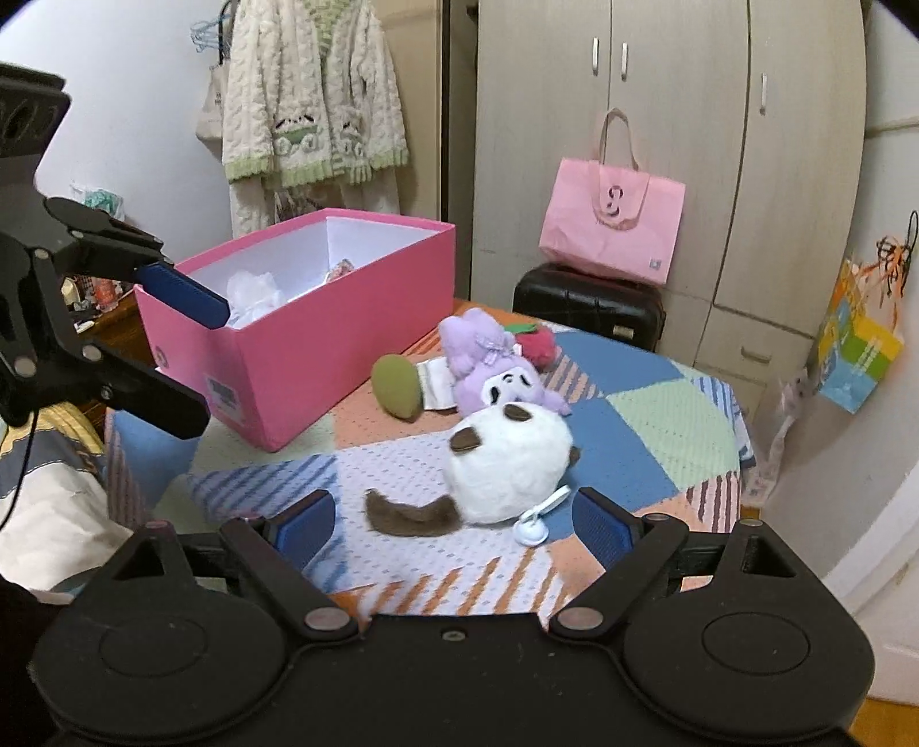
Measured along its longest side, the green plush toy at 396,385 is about 0.058 metres.
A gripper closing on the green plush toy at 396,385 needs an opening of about 0.041 metres.
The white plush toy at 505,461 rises 0.068 metres from the table.
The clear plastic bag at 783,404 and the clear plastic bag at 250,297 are 1.219 metres apart.
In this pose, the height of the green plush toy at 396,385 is 0.037 metres.
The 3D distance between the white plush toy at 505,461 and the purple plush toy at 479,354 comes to 0.108 metres.
